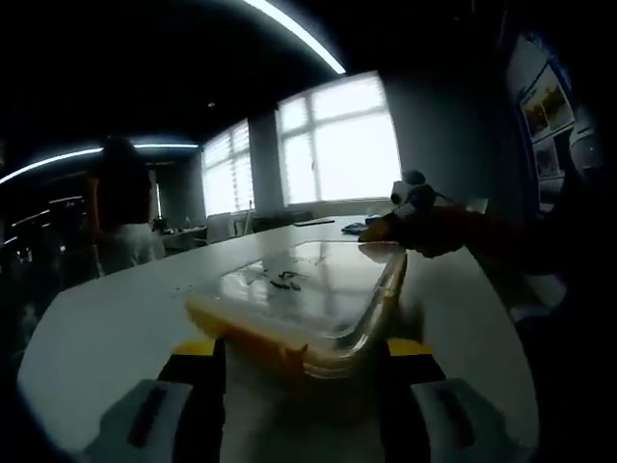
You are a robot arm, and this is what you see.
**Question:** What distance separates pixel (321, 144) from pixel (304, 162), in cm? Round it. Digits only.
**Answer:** 37

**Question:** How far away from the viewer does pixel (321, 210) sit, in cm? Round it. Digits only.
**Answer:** 269

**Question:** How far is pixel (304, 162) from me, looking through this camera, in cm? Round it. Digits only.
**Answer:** 268

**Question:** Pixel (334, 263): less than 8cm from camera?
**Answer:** No.

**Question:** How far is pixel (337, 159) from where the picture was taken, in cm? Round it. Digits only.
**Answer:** 241

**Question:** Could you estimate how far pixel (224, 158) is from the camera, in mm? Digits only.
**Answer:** 3581

